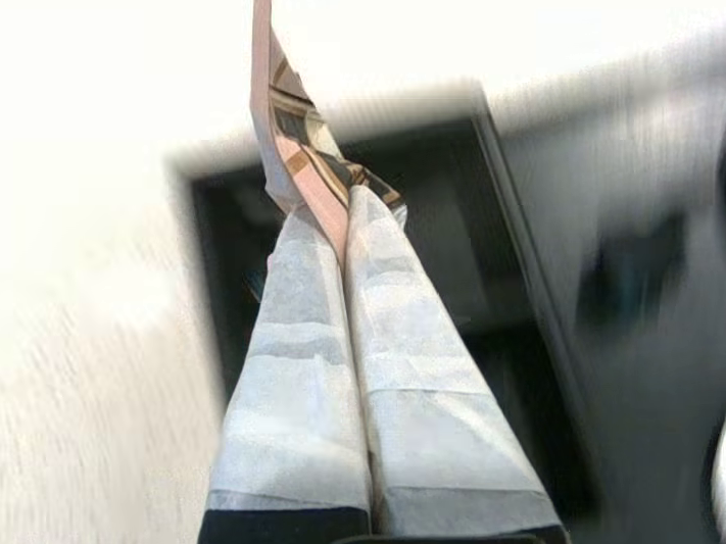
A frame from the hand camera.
Comparing the spot at pixel (80, 135) with the spot at pixel (521, 122), the nearer to the camera is the spot at pixel (521, 122).
Relative to the camera, the box near (457, 277) sits at a depth of 31 centimeters.
Between the spot at pixel (159, 25) and the spot at pixel (539, 412), the one closer to the camera is the spot at pixel (539, 412).
